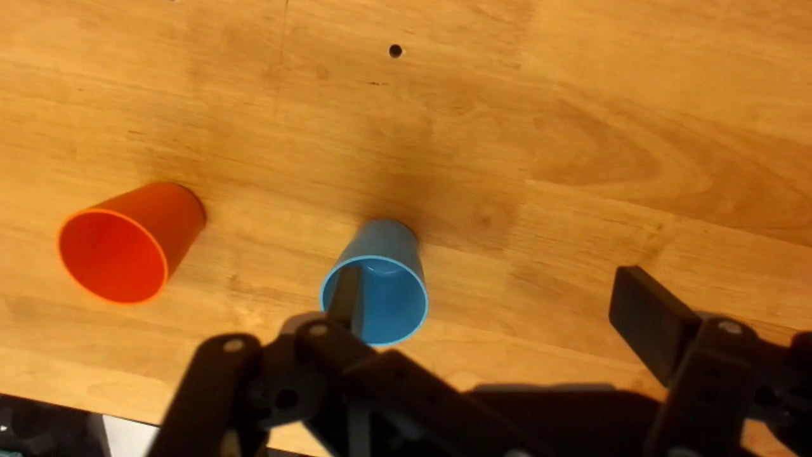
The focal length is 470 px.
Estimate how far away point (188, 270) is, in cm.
42.9
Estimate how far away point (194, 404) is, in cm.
8.8
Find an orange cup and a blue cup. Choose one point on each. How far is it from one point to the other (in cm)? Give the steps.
Orange cup: at (125, 238), depth: about 38.4 cm
Blue cup: at (382, 248), depth: about 31.9 cm
Offset across the image: about 21.5 cm
Depth offset = 38.4 - 31.9 = 6.5 cm
Distance = sqrt(offset across the image^2 + depth offset^2) = sqrt(21.5^2 + 6.5^2) = 22.5 cm
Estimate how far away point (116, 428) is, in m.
0.854
